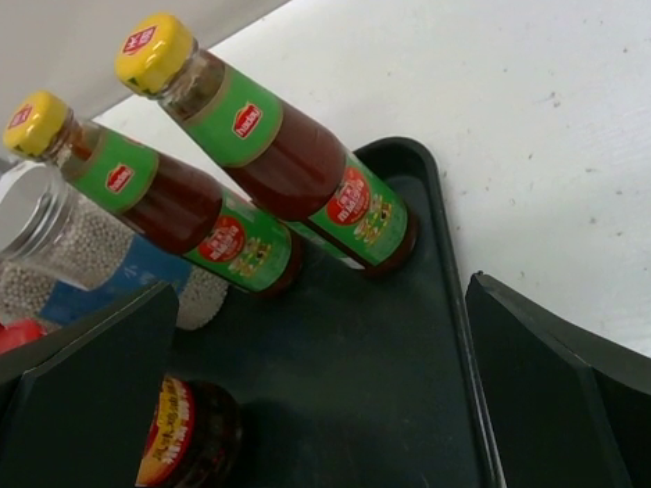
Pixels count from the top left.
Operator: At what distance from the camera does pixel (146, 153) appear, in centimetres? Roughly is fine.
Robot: 29
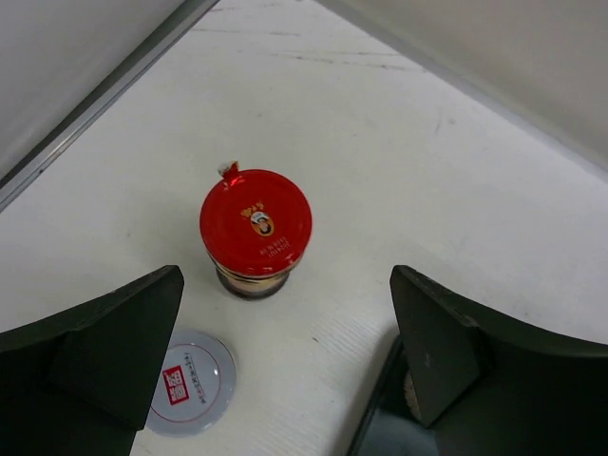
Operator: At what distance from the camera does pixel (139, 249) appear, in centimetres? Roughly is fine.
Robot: 33
